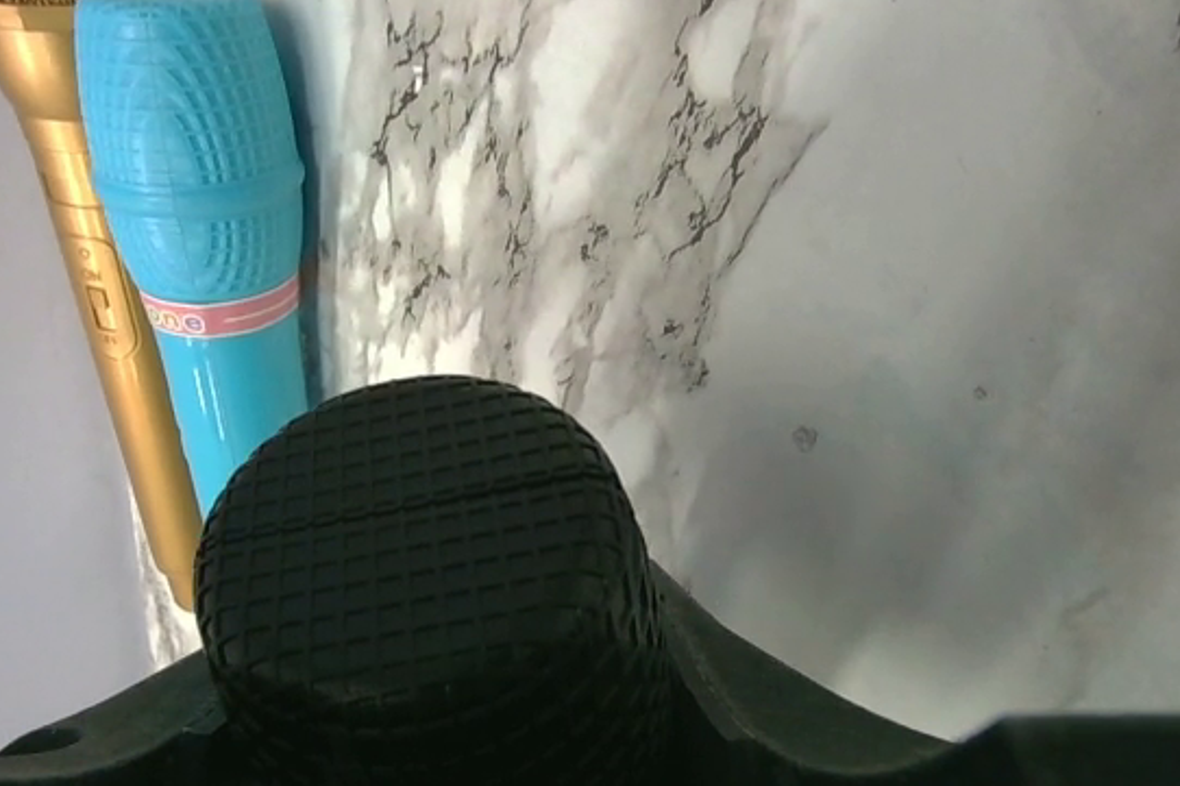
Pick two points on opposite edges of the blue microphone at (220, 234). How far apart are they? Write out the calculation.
Actual size ≈ 4.0 cm
Opposite edges: (123, 257), (302, 215)
Apparent size = √((302 − 123)² + (257 − 215)²) = 184 px
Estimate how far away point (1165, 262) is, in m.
0.095
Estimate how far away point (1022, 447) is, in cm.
11.3
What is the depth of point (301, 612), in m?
0.079
